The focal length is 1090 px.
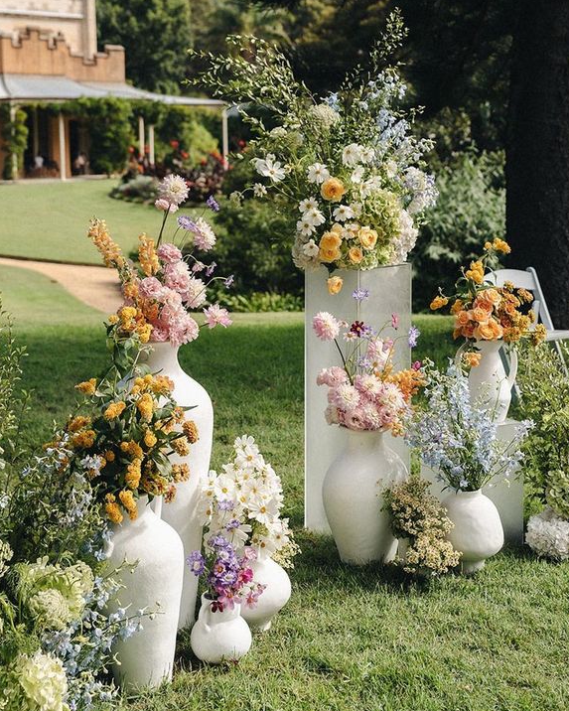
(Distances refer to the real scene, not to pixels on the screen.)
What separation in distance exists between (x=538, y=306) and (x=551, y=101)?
5.49 feet

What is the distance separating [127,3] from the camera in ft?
137

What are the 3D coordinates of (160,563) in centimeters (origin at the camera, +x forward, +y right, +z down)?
(326, -37, 62)

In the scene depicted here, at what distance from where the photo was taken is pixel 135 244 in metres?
16.9

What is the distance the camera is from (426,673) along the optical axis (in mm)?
3443

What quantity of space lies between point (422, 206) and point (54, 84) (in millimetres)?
26426

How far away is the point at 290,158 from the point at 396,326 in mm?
830

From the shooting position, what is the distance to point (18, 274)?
15.1 metres

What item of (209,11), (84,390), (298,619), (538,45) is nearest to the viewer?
(84,390)

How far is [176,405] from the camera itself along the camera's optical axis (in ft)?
11.0

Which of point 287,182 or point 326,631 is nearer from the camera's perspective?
point 326,631

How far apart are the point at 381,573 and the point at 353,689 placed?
3.15 ft

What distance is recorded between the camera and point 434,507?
163 inches

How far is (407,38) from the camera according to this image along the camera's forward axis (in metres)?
9.38

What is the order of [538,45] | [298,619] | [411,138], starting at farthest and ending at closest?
[538,45]
[411,138]
[298,619]

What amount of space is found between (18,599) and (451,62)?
7601mm

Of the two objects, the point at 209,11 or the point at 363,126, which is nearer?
the point at 363,126

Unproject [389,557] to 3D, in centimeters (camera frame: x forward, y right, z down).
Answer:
(440, 42, 81)

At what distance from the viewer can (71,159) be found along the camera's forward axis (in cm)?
2939

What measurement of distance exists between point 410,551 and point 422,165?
1.55m

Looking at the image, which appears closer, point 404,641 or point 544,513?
point 404,641

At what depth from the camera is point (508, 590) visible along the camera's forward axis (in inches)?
164

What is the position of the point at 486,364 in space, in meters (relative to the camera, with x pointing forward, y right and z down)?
(4.70, 0.86, 0.04)
